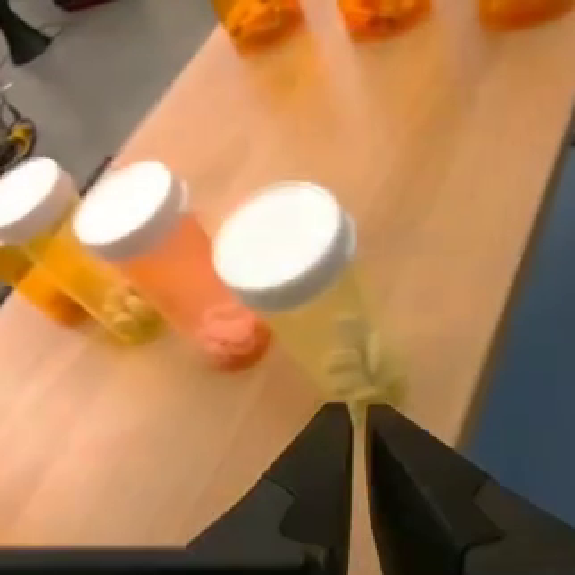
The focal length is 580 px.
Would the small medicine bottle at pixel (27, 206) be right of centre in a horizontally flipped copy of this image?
Yes.
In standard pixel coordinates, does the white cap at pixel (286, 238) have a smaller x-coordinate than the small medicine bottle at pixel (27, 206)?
No.
